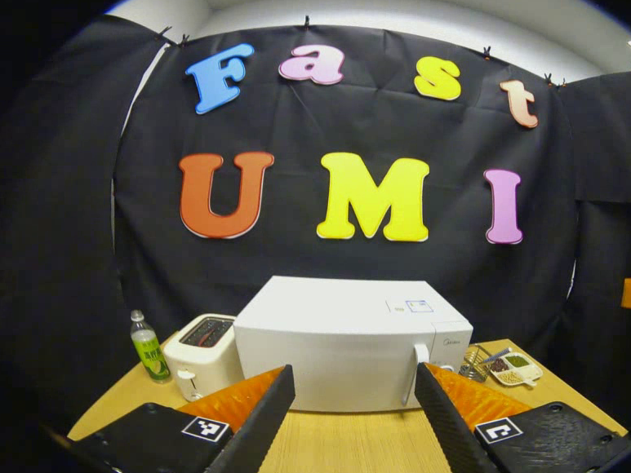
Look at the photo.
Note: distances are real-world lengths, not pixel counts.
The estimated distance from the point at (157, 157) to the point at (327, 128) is 55.3cm.
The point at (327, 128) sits 74.5cm from the camera.
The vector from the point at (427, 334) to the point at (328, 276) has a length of 44.8cm.
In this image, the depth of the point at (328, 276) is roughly 77.5cm.
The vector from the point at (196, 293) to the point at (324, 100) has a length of 78.7cm.
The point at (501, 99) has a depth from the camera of 67.7cm.
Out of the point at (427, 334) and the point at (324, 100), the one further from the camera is the point at (324, 100).
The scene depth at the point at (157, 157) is 69.6cm.
